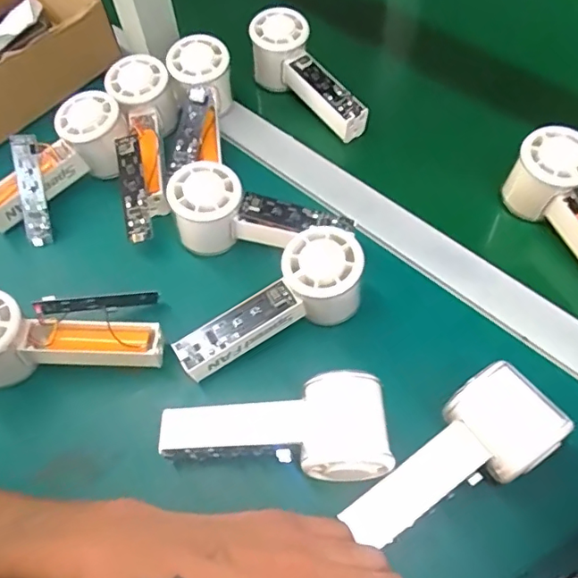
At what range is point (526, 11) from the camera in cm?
76.9

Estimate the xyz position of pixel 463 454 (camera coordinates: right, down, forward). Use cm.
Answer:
(10.8, 10.2, 32.9)

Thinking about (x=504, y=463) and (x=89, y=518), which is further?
(x=504, y=463)

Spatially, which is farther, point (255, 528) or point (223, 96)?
point (223, 96)

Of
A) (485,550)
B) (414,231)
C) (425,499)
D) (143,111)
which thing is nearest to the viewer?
(425,499)

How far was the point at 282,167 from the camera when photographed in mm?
497

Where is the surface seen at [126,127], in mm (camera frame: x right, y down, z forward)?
(-149, -147, 489)

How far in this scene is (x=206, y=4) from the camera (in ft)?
2.31

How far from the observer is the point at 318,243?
38.3 centimetres

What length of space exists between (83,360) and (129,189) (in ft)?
0.50

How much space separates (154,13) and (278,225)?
25.9 cm

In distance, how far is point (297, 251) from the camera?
0.39 m

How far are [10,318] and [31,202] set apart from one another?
138mm

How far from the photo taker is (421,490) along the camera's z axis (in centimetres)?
32.2

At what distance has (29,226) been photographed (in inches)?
18.49

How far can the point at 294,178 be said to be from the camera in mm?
491

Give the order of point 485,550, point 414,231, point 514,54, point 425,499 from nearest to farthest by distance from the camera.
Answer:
point 425,499
point 485,550
point 414,231
point 514,54

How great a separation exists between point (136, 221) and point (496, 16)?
25.38 inches

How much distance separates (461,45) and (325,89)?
0.43 meters

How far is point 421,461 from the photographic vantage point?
1.094ft

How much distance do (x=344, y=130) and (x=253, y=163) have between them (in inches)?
3.65

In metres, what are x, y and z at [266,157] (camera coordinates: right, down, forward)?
(-0.021, -0.125, 0.511)

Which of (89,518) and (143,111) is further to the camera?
(143,111)
